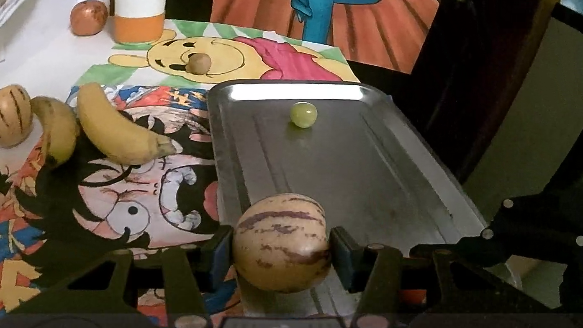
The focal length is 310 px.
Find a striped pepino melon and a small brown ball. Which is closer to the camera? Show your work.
Striped pepino melon: at (281, 243), depth ≈ 12.4 cm
Small brown ball: at (199, 63), depth ≈ 35.5 cm
Comparison: 12.4 < 35.5
Answer: striped pepino melon
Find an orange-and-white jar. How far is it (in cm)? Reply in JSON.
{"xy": [139, 8], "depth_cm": 37.0}
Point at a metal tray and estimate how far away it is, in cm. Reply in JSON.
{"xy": [363, 161], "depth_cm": 27.8}
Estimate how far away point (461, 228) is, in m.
0.23
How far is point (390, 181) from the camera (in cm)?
26.2
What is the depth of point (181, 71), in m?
0.36
